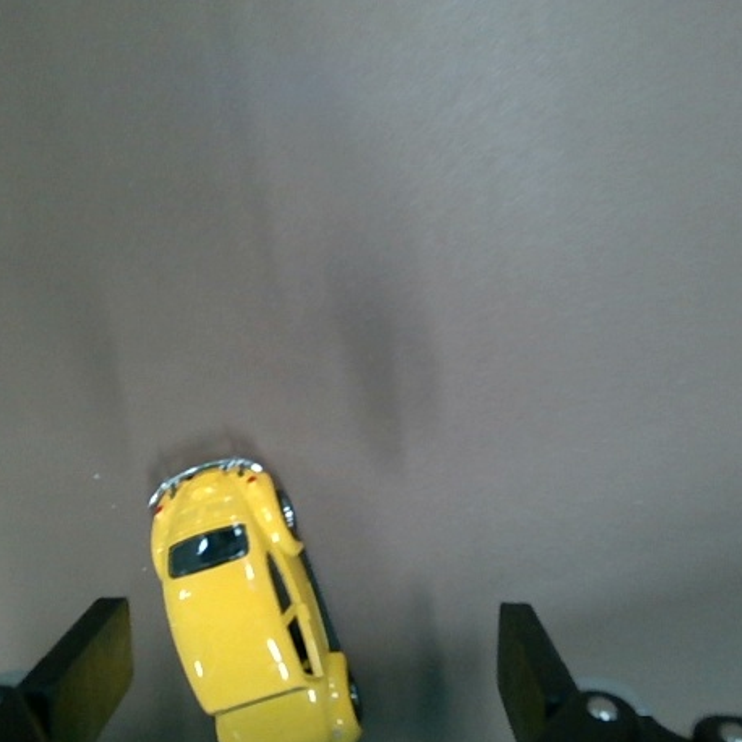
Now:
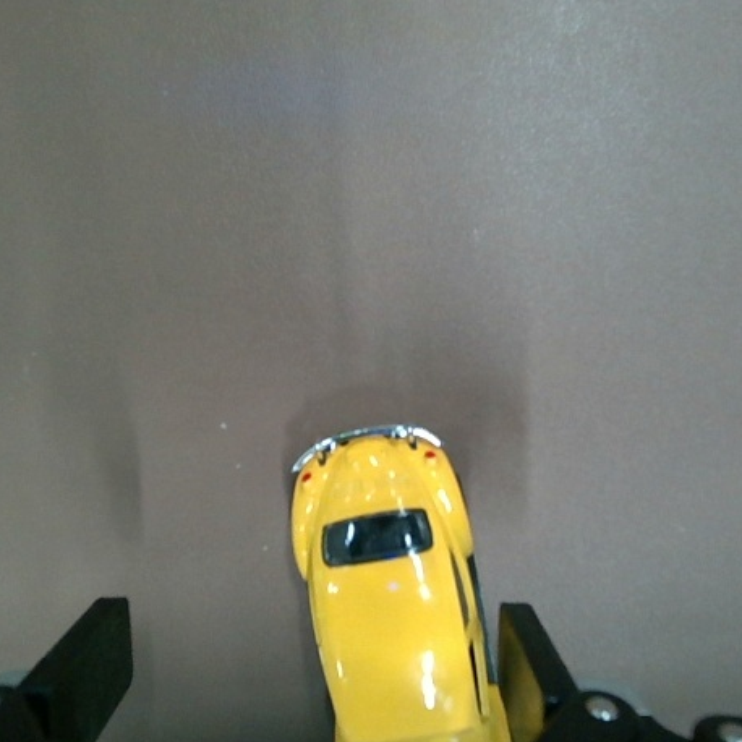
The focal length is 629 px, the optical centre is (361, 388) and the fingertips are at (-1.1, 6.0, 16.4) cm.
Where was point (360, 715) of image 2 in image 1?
[212, 690]
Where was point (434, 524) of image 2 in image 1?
[252, 534]
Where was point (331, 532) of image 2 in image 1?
[175, 551]
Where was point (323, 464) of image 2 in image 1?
[172, 497]
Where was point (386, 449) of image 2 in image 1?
[219, 479]
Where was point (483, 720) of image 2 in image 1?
[315, 679]
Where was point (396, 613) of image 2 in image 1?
[226, 608]
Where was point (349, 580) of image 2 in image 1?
[190, 587]
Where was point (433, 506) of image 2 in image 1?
[252, 520]
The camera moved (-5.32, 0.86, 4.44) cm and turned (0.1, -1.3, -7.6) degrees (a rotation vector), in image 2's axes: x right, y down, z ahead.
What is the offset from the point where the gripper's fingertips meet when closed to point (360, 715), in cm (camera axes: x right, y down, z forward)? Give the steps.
In image 1: (212, 690)
Lens distortion: small
Corrected for the turn = (212, 690) rotated by (-0.1, 1.3, 7.6) degrees = (188, 668)
Parallax in x = 188 - 360 = -172 px
Pixels from centre = 188 - 361 = -173 px
Depth = (focal length * move right - pixels from centre * move ahead) / parallax = (629 * (-5.32) - (-173) * 4.44) / (-172) = (-3346.28 - (-768.12)) / (-172) = -2578.16 / (-172) = 15.0 cm
Right of the camera = (x - centre x) * depth / focal length = (360 - 361) * 15.0 / 629 = 0.0 cm
Down from the camera = (y - centre y) * depth / focal length = (715 - 388) * 15.0 / 629 = 7.8 cm
Offset = (right, down, depth) - fingertips = (0.0, 7.8, 15.0) - (-1.1, 6.0, 16.4) = (1.1, 1.8, -1.4) cm
Is that point where the fingertips would close? maybe
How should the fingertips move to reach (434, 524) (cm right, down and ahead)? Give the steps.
In image 1: (252, 534)
Lens distortion: small
Corrected for the turn = (252, 534) rotated by (-0.1, 1.3, 7.6) degrees = (248, 520)
Parallax in x = 248 - 434 = -186 px
Pixels from centre = 248 - 361 = -113 px
Depth = (focal length * move right - pixels from centre * move ahead) / parallax = (629 * (-5.32) - (-113) * 4.44) / (-186) = (-3346.28 - (-501.72)) / (-186) = -2844.56 / (-186) = 15.3 cm
Right of the camera = (x - centre x) * depth / focal length = (434 - 361) * 15.3 / 629 = 1.8 cm
Down from the camera = (y - centre y) * depth / focal length = (524 - 388) * 15.3 / 629 = 3.3 cm
Offset = (right, down, depth) - fingertips = (1.8, 3.3, 15.3) - (-1.1, 6.0, 16.4) = (2.9, -2.7, -1.1) cm
Is that point where the fingertips would close? no
